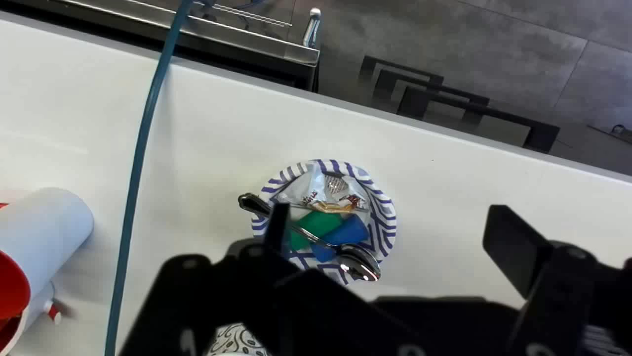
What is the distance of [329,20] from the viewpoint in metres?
1.103

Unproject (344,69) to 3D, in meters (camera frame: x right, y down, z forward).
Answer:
(0.087, -0.350, 1.160)

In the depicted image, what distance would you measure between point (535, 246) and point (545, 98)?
1260 mm

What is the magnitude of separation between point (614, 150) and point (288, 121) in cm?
118.7

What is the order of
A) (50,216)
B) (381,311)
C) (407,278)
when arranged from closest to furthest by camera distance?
1. (381,311)
2. (50,216)
3. (407,278)

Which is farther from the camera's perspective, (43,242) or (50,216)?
(50,216)

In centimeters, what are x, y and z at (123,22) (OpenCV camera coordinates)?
(-19.9, -16.2, 37.3)

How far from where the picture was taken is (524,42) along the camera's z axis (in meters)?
1.102

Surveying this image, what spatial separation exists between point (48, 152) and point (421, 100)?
1.457 ft

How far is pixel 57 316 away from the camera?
18.18 inches

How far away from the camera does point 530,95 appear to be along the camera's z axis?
116.3 centimetres

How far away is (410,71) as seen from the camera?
114.7 cm

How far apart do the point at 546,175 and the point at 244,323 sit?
381 mm

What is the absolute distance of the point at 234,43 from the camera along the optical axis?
1.268 ft

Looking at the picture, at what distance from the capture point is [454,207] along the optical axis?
40.3 centimetres

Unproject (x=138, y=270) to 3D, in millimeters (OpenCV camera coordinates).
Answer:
(-220, 112, 444)

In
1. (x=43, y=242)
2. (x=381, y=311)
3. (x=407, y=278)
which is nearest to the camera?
(x=381, y=311)

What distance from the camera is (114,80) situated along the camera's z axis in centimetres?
35.1

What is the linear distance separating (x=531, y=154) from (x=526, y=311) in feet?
1.178

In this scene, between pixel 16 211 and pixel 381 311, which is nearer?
pixel 381 311

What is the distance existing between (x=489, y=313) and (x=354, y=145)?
0.292 m

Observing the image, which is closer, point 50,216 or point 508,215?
point 508,215

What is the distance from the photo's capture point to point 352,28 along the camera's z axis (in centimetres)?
111.0
